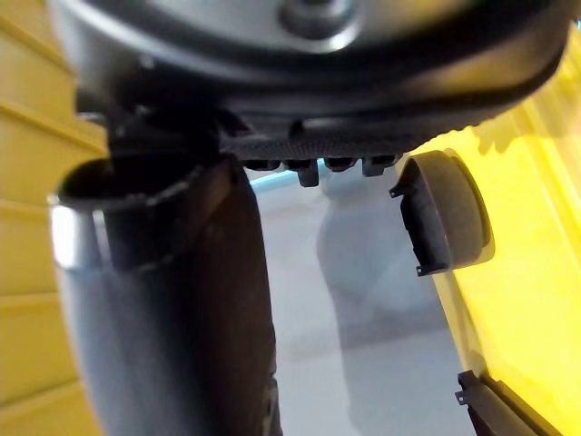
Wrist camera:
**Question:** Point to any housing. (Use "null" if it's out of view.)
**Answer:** (x=446, y=212)

